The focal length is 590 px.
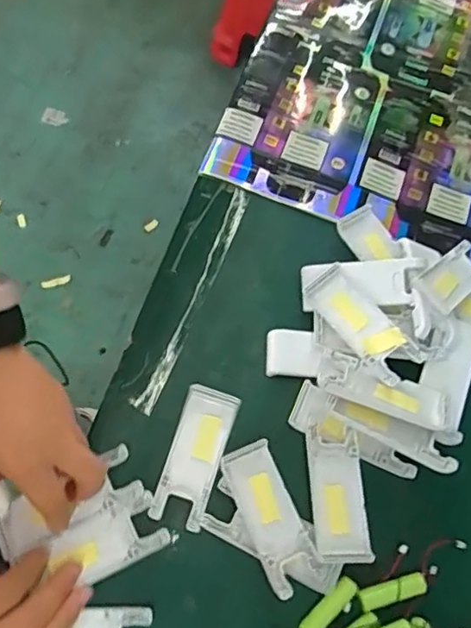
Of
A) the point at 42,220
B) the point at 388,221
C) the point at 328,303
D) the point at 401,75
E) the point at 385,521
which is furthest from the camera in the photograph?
the point at 42,220

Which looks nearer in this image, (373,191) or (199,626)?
(199,626)

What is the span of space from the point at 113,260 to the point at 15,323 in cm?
99.5

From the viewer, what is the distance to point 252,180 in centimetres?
56.6

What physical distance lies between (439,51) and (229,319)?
1.302 ft

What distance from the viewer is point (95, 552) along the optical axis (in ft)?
1.355

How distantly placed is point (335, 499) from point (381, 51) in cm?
47.9

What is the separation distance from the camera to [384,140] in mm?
601

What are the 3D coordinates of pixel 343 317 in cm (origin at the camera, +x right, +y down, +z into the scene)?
(9.0, 0.3, 49.3)

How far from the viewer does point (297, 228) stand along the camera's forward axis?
1.800 ft

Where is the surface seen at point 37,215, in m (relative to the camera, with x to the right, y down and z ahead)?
(-0.449, -0.223, 1.330)

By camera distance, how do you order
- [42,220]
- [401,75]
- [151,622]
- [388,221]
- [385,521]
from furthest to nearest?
[42,220] → [401,75] → [388,221] → [385,521] → [151,622]

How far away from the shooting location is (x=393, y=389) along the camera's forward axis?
47.1 centimetres

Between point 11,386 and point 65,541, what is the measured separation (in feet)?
0.420

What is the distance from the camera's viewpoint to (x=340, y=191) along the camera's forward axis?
57.0 centimetres

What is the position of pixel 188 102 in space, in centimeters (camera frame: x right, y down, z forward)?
(-12.6, -56.5, 159.1)

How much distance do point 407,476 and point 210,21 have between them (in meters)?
1.479

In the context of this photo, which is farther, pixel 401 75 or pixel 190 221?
pixel 401 75

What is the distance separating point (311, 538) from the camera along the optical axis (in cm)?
42.9

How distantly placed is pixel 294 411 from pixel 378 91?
0.362 metres

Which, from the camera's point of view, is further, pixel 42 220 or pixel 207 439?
pixel 42 220

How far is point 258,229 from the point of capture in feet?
1.781

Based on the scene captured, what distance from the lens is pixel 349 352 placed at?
18.97 inches
